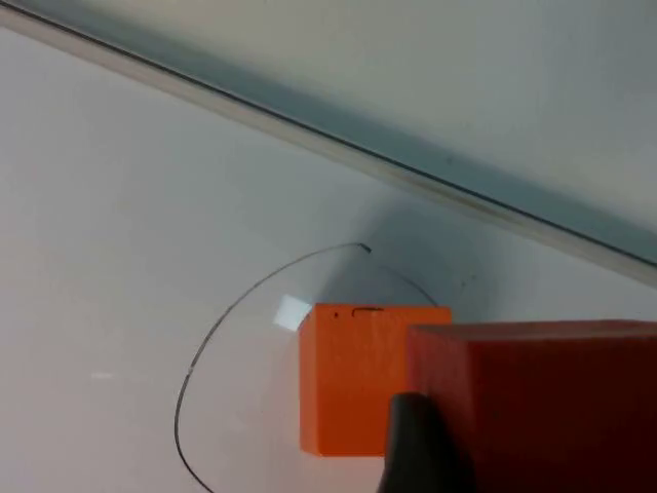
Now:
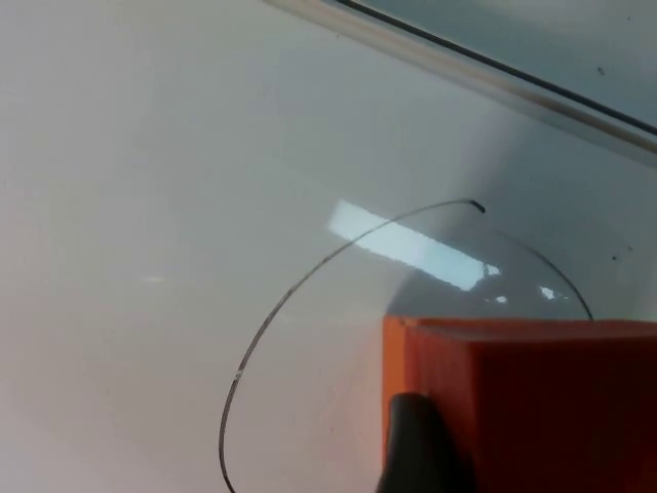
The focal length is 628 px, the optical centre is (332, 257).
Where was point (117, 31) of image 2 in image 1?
[106, 125]
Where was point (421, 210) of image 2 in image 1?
[326, 250]
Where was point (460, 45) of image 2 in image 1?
[351, 139]
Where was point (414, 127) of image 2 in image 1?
[320, 193]
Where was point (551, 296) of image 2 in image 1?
hidden
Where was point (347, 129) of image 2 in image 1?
[272, 194]
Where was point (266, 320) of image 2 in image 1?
[211, 330]
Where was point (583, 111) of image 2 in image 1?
[437, 184]
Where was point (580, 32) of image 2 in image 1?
[434, 131]
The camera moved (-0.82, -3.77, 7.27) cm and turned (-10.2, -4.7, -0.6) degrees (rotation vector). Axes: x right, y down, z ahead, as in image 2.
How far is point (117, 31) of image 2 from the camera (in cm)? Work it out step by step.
In image 1: (106, 125)
Lens distortion: small
Without the rotation = (106, 125) rotated by (10.2, 4.7, 0.6) degrees = (154, 5)
Parallax in x = 154 - 117 = 37 px
Pixels from centre = 154 - 332 = -178 px
Depth = (focal length × move right - pixels from centre × move ahead) / parallax = (628 × (-0.82) - (-178) × 7.27) / 37 = (-514.96 - (-1294.06)) / 37 = 779.1 / 37 = 21.1 cm
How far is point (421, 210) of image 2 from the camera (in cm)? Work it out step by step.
In image 1: (326, 250)
Lens distortion: small
Without the rotation = (326, 250) rotated by (10.2, 4.7, 0.6) degrees = (379, 137)
Parallax in y = 137 - 210 = -73 px
Pixels from centre = 137 - 257 = -120 px
Depth = (focal length × move down - pixels from centre × move ahead) / parallax = (628 × (-3.77) - (-120) × 7.27) / (-73) = (-2367.56 - (-872.4)) / (-73) = -1495.16 / (-73) = 20.5 cm
